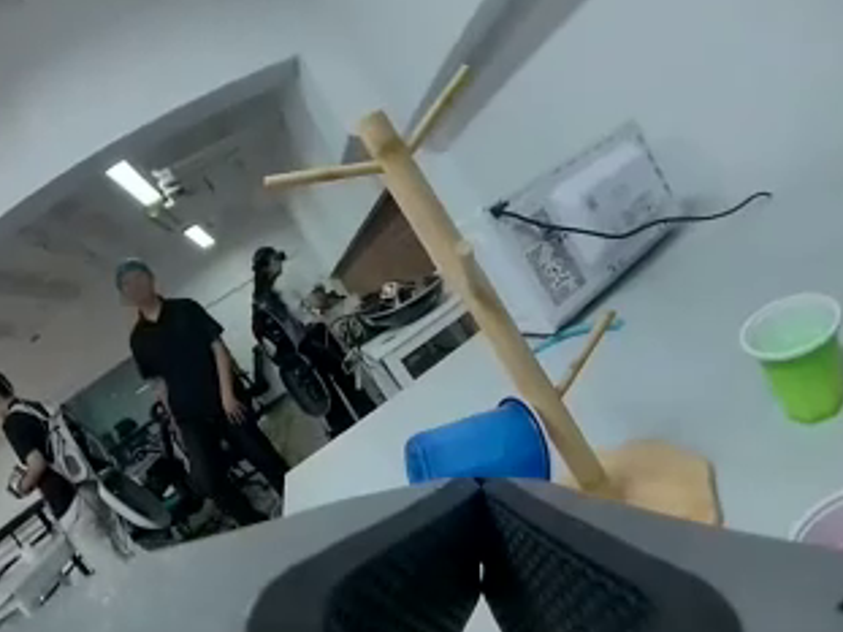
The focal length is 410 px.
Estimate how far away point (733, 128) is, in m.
0.789
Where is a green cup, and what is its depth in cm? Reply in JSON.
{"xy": [790, 337], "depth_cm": 26.7}
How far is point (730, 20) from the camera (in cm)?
66.3
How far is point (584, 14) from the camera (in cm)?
92.6
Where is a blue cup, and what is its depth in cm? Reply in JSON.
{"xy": [502, 443], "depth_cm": 23.6}
